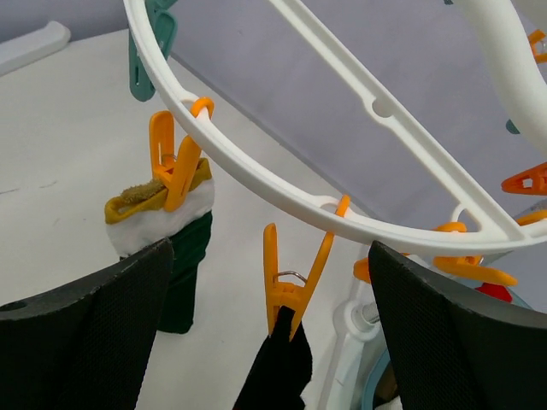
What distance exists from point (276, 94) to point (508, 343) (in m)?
0.57

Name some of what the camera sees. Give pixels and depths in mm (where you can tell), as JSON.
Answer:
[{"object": "hanger", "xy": [257, 183]}, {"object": "orange clip", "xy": [286, 283]}, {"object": "dark green sock", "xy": [184, 283], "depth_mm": 297}, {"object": "white sock", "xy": [163, 225], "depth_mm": 200}]

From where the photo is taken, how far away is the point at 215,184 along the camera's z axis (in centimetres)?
49.7

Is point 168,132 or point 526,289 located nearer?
point 168,132

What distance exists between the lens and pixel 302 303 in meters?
0.15

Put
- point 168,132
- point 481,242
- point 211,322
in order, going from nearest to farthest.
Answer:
1. point 481,242
2. point 168,132
3. point 211,322

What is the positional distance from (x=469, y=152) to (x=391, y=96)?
38.0 cm

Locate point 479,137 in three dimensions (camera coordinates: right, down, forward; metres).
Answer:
(0.283, -0.092, 0.457)

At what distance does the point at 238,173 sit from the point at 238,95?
52.8 cm

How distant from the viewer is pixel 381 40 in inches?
17.75

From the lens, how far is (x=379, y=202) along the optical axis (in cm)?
60.4

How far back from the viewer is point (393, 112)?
16.7cm

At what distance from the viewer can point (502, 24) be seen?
17.3 centimetres

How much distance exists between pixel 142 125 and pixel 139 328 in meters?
0.45

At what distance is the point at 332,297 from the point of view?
18.52 inches

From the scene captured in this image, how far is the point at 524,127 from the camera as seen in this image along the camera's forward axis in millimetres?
189

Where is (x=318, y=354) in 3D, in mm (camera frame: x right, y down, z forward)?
(55, 187, 417)

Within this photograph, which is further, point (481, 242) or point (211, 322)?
point (211, 322)
